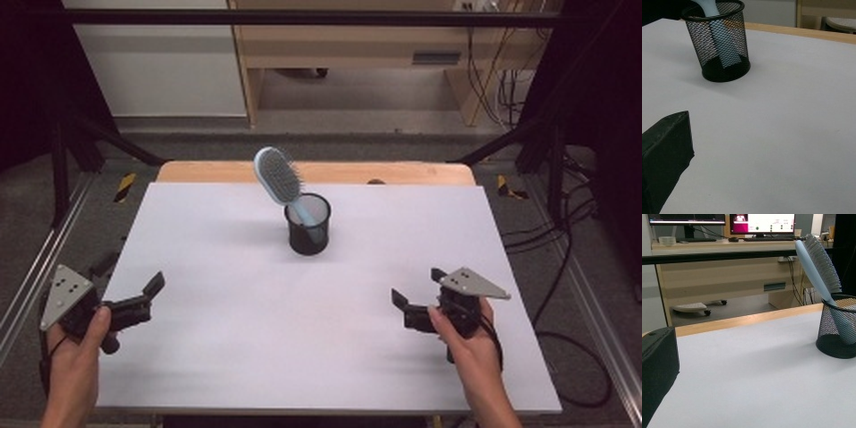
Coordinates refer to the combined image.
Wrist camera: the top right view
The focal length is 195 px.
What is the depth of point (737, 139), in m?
0.21
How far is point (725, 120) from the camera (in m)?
0.24
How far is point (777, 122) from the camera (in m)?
0.23
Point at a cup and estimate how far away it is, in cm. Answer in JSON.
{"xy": [720, 40], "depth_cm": 26.0}
